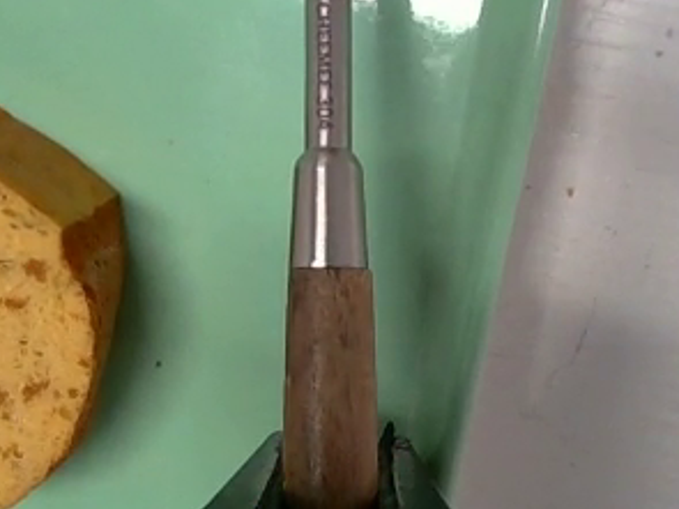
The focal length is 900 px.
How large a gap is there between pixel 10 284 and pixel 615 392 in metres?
0.096

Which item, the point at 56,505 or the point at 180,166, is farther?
the point at 56,505

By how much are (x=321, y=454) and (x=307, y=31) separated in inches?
2.21

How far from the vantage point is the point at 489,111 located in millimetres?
132

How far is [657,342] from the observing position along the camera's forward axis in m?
0.140

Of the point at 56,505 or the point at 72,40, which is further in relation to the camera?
the point at 56,505

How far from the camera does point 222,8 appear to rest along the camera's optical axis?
146mm

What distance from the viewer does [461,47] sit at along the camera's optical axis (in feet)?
0.446

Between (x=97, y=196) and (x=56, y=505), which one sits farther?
(x=56, y=505)

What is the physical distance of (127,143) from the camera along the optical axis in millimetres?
155

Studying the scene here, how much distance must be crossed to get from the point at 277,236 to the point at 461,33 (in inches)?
1.71

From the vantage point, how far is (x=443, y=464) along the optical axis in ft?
0.491

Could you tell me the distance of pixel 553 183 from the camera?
0.139 meters

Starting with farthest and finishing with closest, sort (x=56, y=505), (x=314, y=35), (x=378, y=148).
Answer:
(x=56, y=505), (x=378, y=148), (x=314, y=35)

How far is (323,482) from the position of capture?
0.106m

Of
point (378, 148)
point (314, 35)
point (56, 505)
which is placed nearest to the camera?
point (314, 35)

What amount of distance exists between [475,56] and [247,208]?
0.044m

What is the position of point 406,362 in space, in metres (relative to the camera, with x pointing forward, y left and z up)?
(0.149, -0.011, -0.018)

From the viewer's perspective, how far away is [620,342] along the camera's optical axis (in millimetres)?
141

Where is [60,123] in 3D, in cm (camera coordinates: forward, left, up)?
(15.8, 4.7, 2.2)

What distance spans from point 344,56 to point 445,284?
0.040 m

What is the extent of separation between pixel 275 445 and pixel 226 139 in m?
0.050

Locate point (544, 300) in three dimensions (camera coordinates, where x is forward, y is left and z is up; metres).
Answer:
(0.143, -0.033, -0.007)
